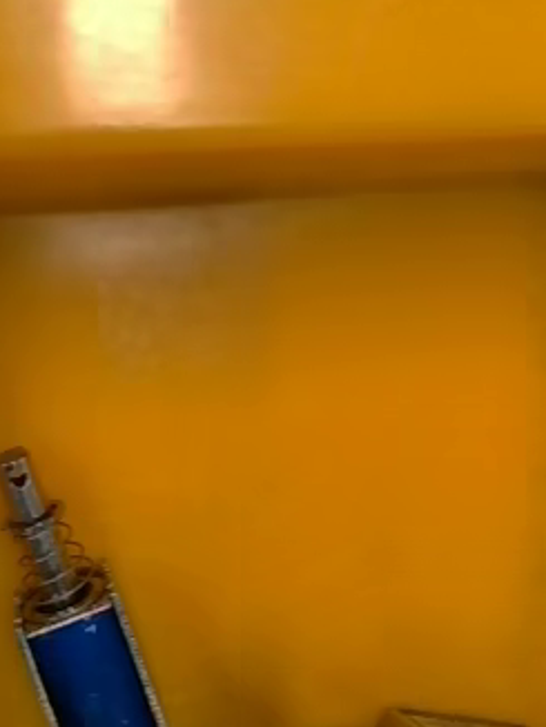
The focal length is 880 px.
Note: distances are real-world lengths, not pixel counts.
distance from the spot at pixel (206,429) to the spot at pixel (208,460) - 0.005 meters
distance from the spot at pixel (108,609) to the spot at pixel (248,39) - 0.086 meters
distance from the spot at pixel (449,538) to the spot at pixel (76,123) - 0.112 meters
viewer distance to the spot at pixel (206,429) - 0.135 meters
